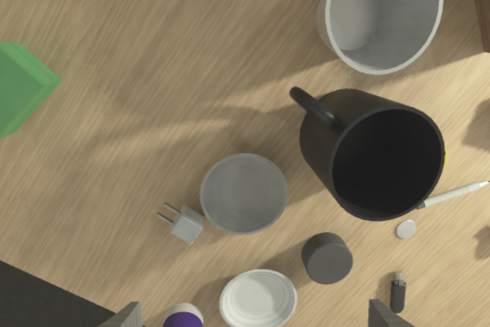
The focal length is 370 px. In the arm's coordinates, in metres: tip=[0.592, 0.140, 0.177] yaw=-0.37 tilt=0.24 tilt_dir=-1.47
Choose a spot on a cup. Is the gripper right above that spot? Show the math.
Cup: at (380, 20)
Where the gripper would land: (228, 138)
Error right in the image ≈ 0.136 m
Error up in the image ≈ 0.100 m
Image right, in the arm's axes = (cos(yaw), sin(yaw)) = (cos(-0.37), sin(-0.37)) = (0.932, -0.362)
Image up, in the arm's axes = (-sin(yaw), cos(yaw)) = (0.362, 0.932)
Move = error right * image right + error up * image up = 0.136 * (0.932, -0.362) + 0.100 * (0.362, 0.932) = (0.163, 0.044) m
New position = tip + move = (0.592, 0.140) + (0.163, 0.044) = (0.755, 0.184) m
Distance to move = sqrt(0.163^2 + 0.044^2) = 0.169 m
Lined up (within 0.02 m)? 0.169 >= 0.02, so no
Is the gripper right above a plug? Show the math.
Plug: at (185, 223)
Where the gripper would land: (228, 138)
Error right in the image ≈ -0.045 m
Error up in the image ≈ -0.074 m
Image right, in the arm's axes = (cos(yaw), sin(yaw)) = (cos(-0.37), sin(-0.37)) = (0.932, -0.362)
Image up, in the arm's axes = (-sin(yaw), cos(yaw)) = (0.362, 0.932)
Move = error right * image right + error up * image up = -0.045 * (0.932, -0.362) + (-0.074) * (0.362, 0.932) = (-0.069, -0.053) m
New position = tip + move = (0.592, 0.140) + (-0.069, -0.053) = (0.523, 0.087) m
Distance to move = sqrt((-0.069)^2 + (-0.053)^2) = 0.087 m
Lined up (within 0.02 m)? 0.087 >= 0.02, so no
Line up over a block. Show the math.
Block: at (6, 89)
Where the gripper would land: (228, 138)
Error right in the image ≈ -0.164 m
Error up in the image ≈ 0.051 m
Image right, in the arm's axes = (cos(yaw), sin(yaw)) = (cos(-0.37), sin(-0.37)) = (0.932, -0.362)
Image up, in the arm's axes = (-sin(yaw), cos(yaw)) = (0.362, 0.932)
Move = error right * image right + error up * image up = -0.164 * (0.932, -0.362) + 0.051 * (0.362, 0.932) = (-0.134, 0.107) m
New position = tip + move = (0.592, 0.140) + (-0.134, 0.107) = (0.458, 0.247) m
Distance to move = sqrt((-0.134)^2 + 0.107^2) = 0.171 m
Already lined up (within 0.02 m)? 0.171 >= 0.02, so no
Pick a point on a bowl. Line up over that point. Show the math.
Bowl: at (243, 194)
Where the gripper would land: (228, 138)
Error right in the image ≈ 0.013 m
Error up in the image ≈ -0.057 m
Image right, in the arm's axes = (cos(yaw), sin(yaw)) = (cos(-0.37), sin(-0.37)) = (0.932, -0.362)
Image up, in the arm's axes = (-sin(yaw), cos(yaw)) = (0.362, 0.932)
Move = error right * image right + error up * image up = 0.013 * (0.932, -0.362) + (-0.057) * (0.362, 0.932) = (-0.009, -0.058) m
New position = tip + move = (0.592, 0.140) + (-0.009, -0.058) = (0.583, 0.082) m
Distance to move = sqrt((-0.009)^2 + (-0.058)^2) = 0.059 m
Already lined up (within 0.02 m)? 0.059 >= 0.02, so no
